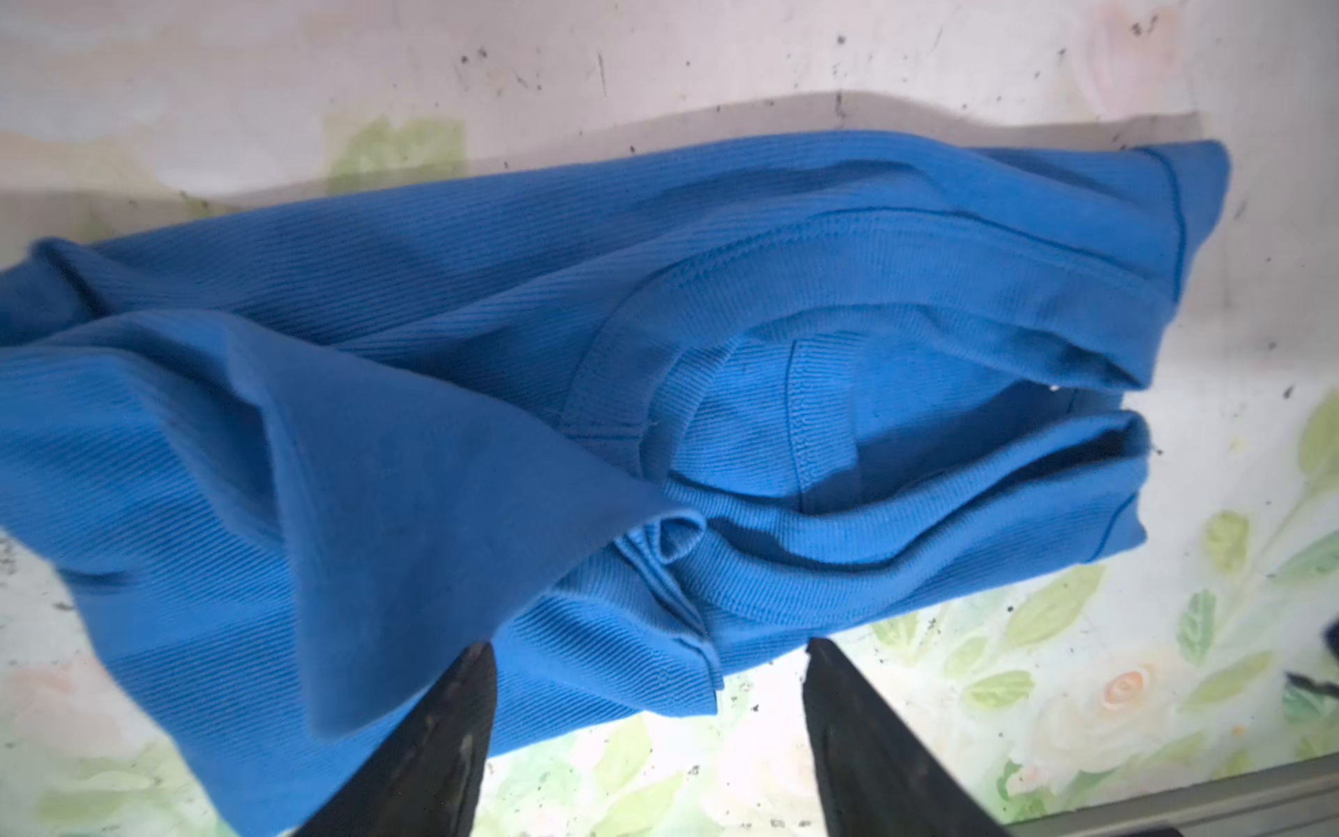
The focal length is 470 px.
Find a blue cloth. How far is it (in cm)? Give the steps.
Position in the image: (648, 416)
Opposite edges: (587, 165), (668, 714)
Size in pixels = √((668 - 587)² + (714 - 165)²) = 555 px
Real size ≈ 16.5 cm
Depth = focal length · real size / size in pixels = 470 · 16.5 / 555 = 14.0 cm
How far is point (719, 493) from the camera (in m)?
0.16
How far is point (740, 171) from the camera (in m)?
0.13
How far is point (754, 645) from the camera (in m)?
0.18
